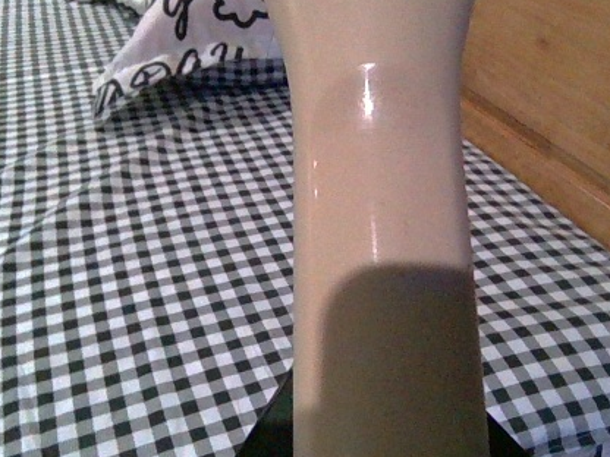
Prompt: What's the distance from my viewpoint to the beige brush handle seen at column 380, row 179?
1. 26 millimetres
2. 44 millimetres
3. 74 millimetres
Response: 3

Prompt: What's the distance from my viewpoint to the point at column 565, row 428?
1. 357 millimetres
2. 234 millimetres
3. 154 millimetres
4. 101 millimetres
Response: 1

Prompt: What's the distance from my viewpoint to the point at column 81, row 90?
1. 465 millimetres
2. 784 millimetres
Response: 2

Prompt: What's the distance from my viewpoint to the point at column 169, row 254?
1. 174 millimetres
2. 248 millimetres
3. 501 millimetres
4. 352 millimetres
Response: 3

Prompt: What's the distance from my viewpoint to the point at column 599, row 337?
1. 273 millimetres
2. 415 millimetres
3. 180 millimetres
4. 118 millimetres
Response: 2

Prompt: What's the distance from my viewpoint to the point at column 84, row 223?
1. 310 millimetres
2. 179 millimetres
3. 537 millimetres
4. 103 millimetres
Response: 3

